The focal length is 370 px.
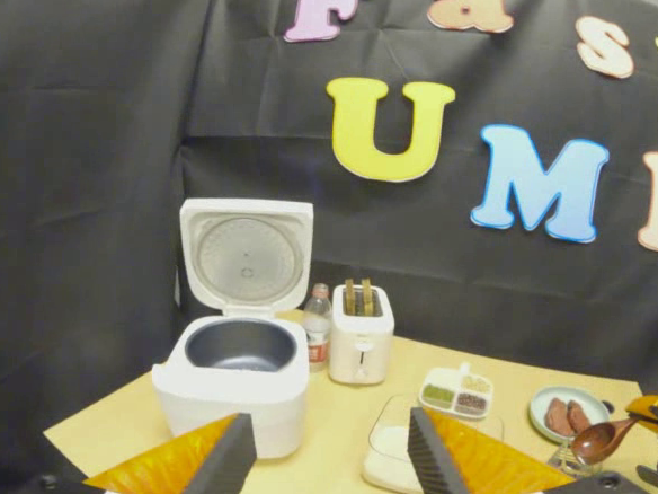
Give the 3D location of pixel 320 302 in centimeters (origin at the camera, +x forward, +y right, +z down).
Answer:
(82.8, -2.0, 14.7)

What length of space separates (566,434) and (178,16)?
1.883 meters

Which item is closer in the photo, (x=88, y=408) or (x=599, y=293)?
(x=88, y=408)

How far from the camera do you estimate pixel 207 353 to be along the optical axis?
70.6cm

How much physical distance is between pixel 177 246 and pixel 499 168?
3.716ft

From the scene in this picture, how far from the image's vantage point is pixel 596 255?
842 millimetres

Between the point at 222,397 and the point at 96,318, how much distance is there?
73.4 cm

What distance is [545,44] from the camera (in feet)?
2.501

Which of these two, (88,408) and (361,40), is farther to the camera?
(361,40)

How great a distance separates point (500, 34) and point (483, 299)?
0.929 meters

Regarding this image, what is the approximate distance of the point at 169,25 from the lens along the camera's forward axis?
3.283ft

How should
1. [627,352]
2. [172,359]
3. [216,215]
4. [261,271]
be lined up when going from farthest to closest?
[627,352], [261,271], [216,215], [172,359]

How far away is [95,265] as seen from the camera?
936 millimetres

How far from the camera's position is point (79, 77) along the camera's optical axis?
75.4 centimetres

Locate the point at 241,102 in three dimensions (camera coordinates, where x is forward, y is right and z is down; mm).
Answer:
(1154, -308, -584)

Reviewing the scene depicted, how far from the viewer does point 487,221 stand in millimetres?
959

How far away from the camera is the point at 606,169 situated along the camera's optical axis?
30.94 inches
